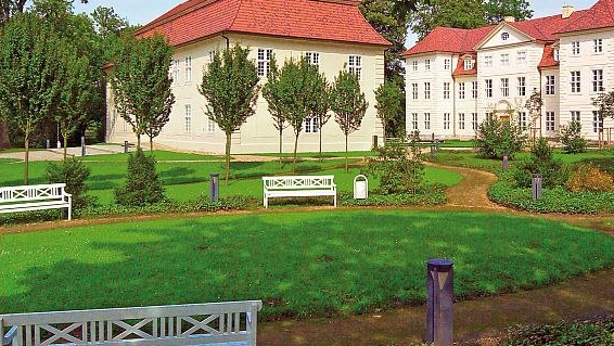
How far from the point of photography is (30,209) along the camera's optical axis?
49.7 ft

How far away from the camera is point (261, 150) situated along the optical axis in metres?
35.5

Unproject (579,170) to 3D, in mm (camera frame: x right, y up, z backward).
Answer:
(8678, 65, -19380)

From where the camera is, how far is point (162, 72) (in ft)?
67.9

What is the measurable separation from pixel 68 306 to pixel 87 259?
2.88 metres

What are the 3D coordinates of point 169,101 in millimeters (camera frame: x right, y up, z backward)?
(-4621, 2442, -21368)

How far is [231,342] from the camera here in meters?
5.35

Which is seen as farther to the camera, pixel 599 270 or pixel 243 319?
pixel 599 270

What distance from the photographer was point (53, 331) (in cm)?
497

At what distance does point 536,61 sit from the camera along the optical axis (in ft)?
174

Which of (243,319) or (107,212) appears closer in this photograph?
(243,319)

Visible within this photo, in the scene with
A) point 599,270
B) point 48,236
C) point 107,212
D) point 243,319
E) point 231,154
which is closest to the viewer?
point 243,319

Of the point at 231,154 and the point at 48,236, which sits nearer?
the point at 48,236

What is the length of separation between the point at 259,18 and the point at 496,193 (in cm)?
2146

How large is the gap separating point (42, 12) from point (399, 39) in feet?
119

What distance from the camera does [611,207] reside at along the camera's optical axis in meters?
15.5

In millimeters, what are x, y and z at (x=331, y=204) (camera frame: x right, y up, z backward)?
(696, -863, -17433)

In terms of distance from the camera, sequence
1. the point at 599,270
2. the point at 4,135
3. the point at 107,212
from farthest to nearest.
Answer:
1. the point at 4,135
2. the point at 107,212
3. the point at 599,270

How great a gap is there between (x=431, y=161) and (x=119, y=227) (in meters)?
19.9

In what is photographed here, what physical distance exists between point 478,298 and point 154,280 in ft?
14.5

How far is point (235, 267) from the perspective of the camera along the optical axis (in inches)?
380

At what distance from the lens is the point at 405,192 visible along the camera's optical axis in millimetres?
18761

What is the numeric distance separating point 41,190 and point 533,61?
154 feet
